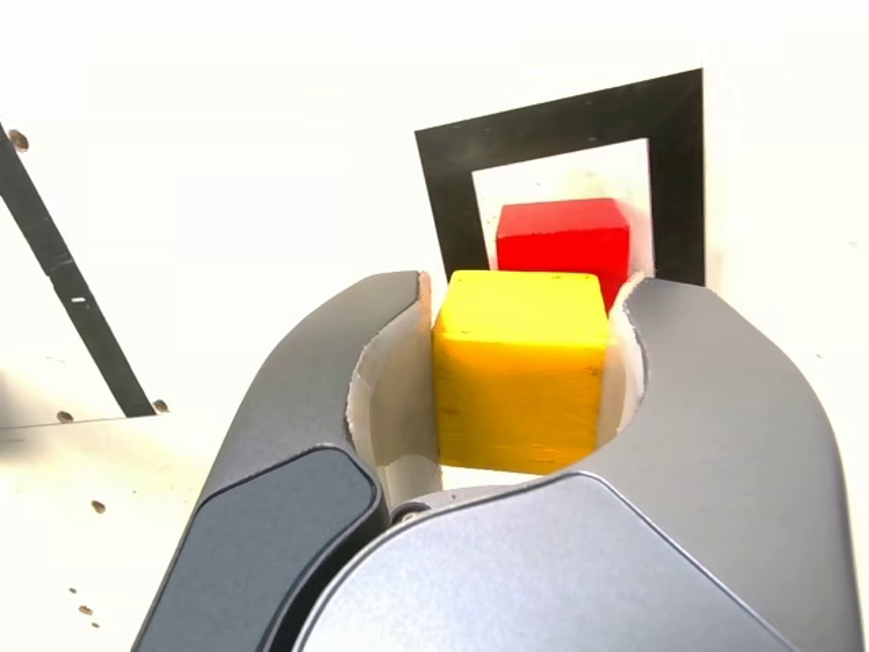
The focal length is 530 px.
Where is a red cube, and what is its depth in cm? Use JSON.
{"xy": [580, 237], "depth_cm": 15.8}
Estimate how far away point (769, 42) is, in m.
0.16
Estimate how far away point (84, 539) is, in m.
0.34
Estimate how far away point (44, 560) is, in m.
0.36
